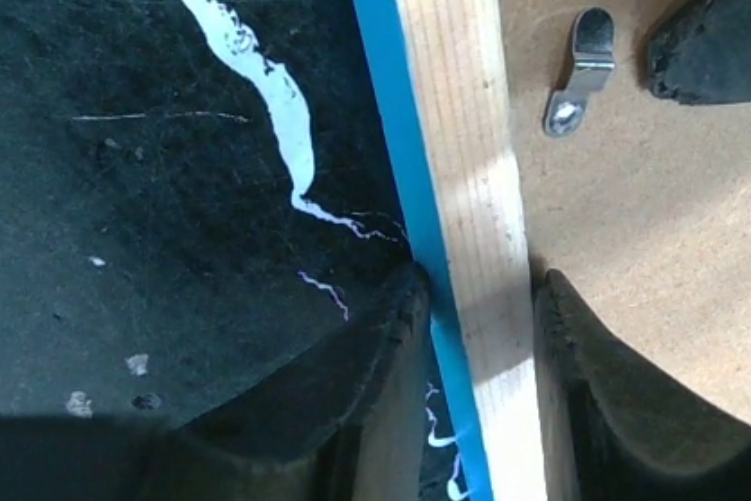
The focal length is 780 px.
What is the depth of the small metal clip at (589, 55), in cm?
13.1
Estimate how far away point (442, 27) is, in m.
0.112
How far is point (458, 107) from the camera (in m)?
0.121
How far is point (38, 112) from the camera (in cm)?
10.3
